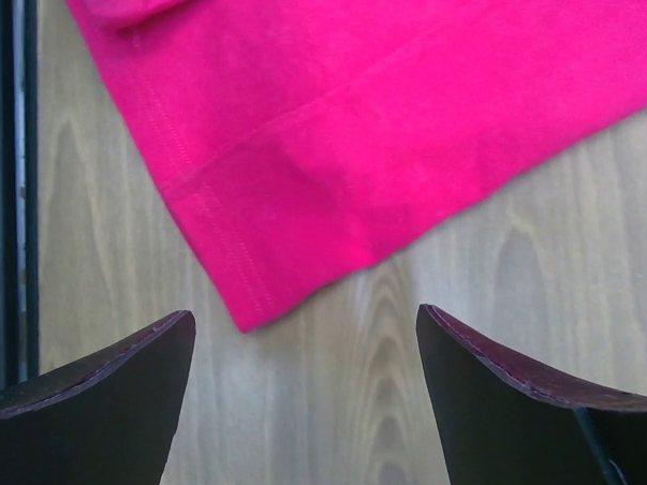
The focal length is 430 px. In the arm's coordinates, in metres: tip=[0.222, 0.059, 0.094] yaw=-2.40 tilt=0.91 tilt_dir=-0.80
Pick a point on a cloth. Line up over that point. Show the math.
Cloth: pixel (310, 133)
Going straight down, the gripper lands at: (313, 303)
Offset right in the image ≈ -0.001 m
Offset up in the image ≈ 0.088 m
Image right, in the arm's axes = (cos(yaw), sin(yaw)) = (cos(-2.40), sin(-2.40)) = (-0.737, -0.675)
Image up, in the arm's axes = (-sin(yaw), cos(yaw)) = (0.675, -0.737)
Move = offset right × image right + offset up × image up = -0.001 × (-0.737, -0.675) + 0.088 × (0.675, -0.737) = (0.060, -0.064) m
New position = tip + move = (0.222, 0.059) + (0.060, -0.064) = (0.282, -0.005) m
Distance to move = √(0.060² + (-0.064)²) = 0.088 m
Already lined up (within 0.02 m)? 0.088 ≥ 0.02, so no
